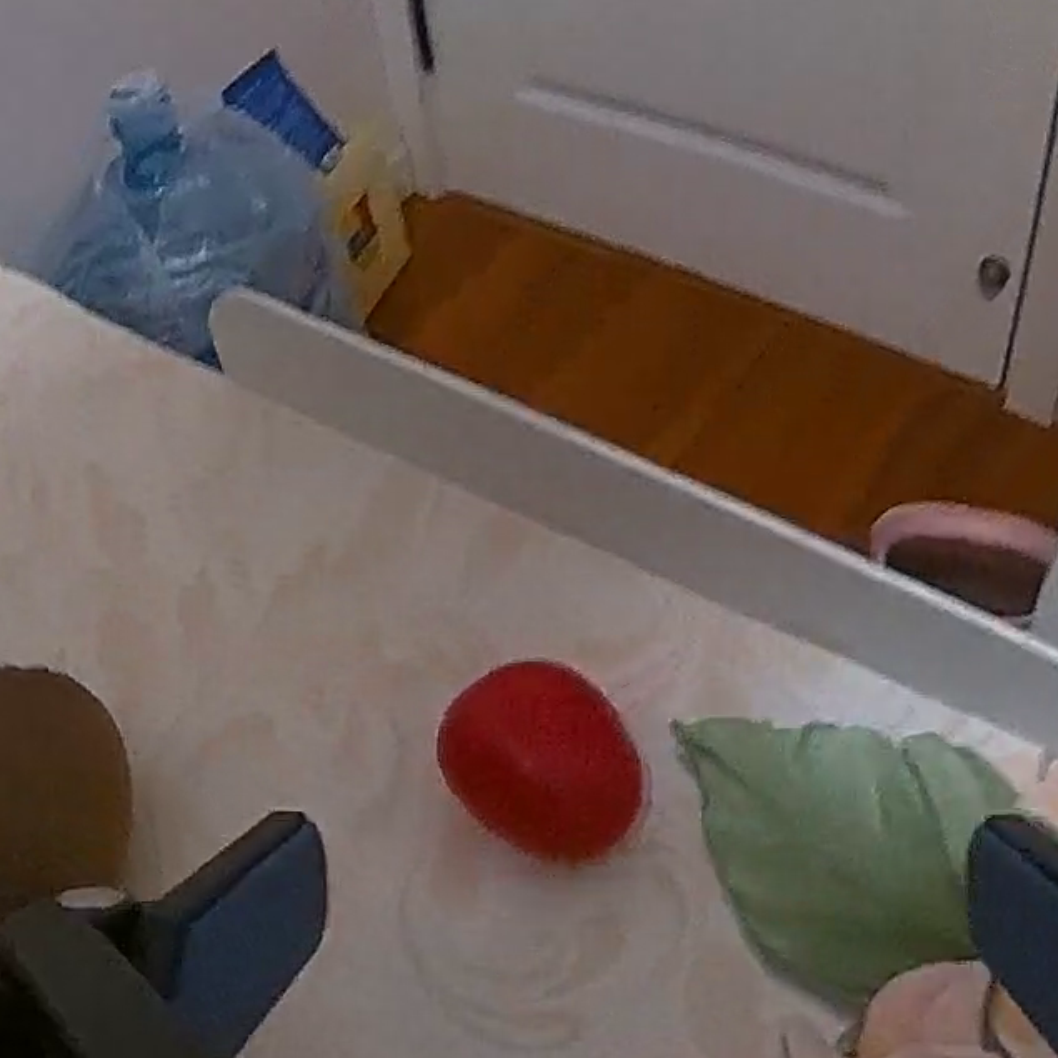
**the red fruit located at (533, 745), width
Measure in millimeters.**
Best guess: 36 mm.

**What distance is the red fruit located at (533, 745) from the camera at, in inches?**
Depth: 7.8 in.

